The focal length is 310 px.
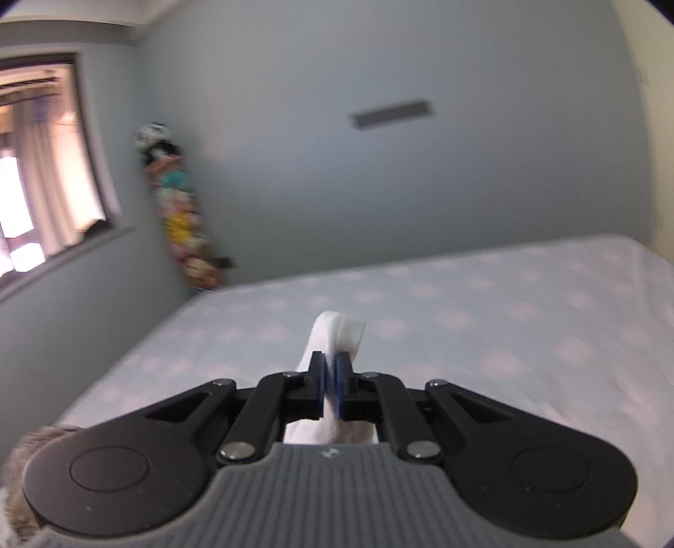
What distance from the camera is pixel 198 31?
1.502 m

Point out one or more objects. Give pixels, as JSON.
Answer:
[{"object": "white garment", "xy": [339, 332]}, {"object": "window", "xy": [38, 176]}]

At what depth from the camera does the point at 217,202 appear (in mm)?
2040

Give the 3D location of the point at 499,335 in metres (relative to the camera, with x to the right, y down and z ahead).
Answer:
(0.333, 0.104, 0.554)

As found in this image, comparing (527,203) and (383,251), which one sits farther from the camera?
(383,251)

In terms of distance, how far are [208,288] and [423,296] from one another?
1766mm

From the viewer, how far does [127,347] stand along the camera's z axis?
163.0cm

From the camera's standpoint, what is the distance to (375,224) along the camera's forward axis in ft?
5.813

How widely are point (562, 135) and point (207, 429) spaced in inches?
74.80

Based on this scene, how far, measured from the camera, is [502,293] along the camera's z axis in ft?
2.242

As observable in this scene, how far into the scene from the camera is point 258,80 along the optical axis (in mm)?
1584

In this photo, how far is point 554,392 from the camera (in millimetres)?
383

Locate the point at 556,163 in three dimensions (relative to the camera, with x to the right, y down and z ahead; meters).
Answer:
(1.219, -0.643, 1.296)

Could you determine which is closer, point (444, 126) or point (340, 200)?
point (444, 126)

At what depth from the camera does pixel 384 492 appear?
1.77 inches

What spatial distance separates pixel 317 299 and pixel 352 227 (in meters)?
0.966

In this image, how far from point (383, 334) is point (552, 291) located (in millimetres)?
421

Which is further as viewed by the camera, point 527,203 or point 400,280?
point 527,203
